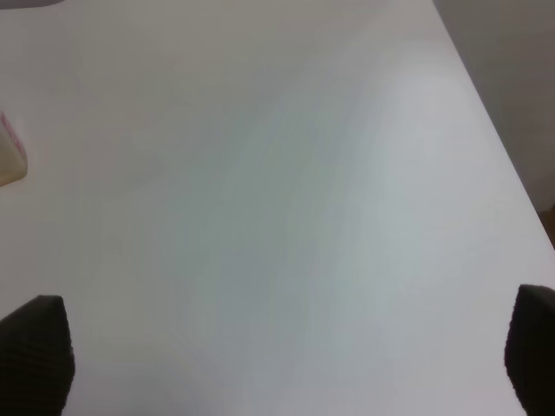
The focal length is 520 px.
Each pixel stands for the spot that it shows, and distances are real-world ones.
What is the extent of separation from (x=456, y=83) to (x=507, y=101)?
646 millimetres

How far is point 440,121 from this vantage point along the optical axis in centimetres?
45.9

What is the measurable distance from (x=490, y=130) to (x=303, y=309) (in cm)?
23.9

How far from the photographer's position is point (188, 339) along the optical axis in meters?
0.331

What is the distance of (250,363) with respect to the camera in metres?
0.321

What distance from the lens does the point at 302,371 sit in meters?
0.318

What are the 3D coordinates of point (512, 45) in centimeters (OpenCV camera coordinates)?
(43.4, -30.4, 96.5)

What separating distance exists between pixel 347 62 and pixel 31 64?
299 millimetres

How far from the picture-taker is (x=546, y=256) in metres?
0.370

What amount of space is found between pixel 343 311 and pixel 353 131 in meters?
0.174

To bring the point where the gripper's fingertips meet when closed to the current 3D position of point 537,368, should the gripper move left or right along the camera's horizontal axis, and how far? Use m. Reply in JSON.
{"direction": "right", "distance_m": 0.051}

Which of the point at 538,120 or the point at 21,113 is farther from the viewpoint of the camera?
the point at 538,120

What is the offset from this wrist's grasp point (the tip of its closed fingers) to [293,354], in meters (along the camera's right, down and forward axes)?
(0.006, 0.058, 0.205)

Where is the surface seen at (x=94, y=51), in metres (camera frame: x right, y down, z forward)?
(-0.174, -0.155, 0.509)

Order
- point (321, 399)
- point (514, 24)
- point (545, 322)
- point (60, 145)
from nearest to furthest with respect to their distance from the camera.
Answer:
point (545, 322) < point (321, 399) < point (60, 145) < point (514, 24)

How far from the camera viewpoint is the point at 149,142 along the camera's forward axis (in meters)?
0.437

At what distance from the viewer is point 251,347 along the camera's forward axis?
12.88 inches

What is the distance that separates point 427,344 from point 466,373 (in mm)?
27

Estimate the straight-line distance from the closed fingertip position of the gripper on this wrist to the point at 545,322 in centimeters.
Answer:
5.2

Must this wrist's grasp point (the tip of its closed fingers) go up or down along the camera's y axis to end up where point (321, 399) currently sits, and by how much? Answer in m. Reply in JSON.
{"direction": "down", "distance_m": 0.079}

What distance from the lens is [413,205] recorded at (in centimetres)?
39.9

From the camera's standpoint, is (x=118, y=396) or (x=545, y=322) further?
(x=118, y=396)

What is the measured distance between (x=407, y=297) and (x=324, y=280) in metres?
0.056

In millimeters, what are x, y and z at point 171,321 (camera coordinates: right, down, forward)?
(-67, 71, 338)

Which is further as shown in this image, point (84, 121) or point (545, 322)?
point (84, 121)

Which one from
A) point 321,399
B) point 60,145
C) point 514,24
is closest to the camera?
point 321,399

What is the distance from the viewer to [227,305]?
0.346m
